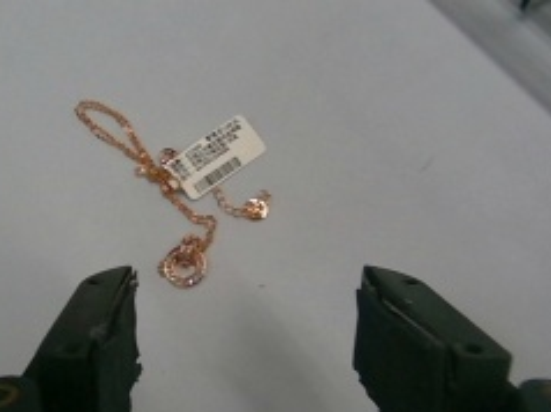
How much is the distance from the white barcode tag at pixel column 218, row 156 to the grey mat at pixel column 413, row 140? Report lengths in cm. About 6.3 cm.
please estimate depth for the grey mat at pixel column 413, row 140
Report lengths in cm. Approximately 16.2 cm.
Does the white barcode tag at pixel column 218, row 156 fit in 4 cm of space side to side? yep
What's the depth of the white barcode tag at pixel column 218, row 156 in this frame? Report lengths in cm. It's roughly 16.1 cm from the lens.
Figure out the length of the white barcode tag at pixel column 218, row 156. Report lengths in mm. That's around 30 mm.
